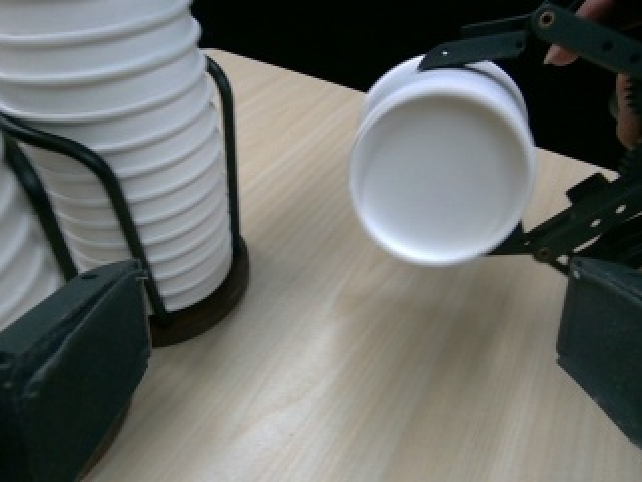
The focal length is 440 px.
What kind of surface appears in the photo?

The surface is a light-coloured tabletop with a wood-grain pattern.

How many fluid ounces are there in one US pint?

There are 16 US fluid ounces in one US pint.

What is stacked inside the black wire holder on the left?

White ribbed cups

What's the camera depth reading for the single cup at pixel column 444, row 171? Give it in cm. Roughly is fine.

The single cup at pixel column 444, row 171 appears at a camera distance of 17 cm.

Length of the straight line joining pixel column 404, row 304 and the single cup at pixel column 444, row 171? Give it in cm. Roughly is fine.

The segment joining pixel column 404, row 304 and the single cup at pixel column 444, row 171 has a length of 12 cm.

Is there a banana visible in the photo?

No, there is no banana visible in the photo.

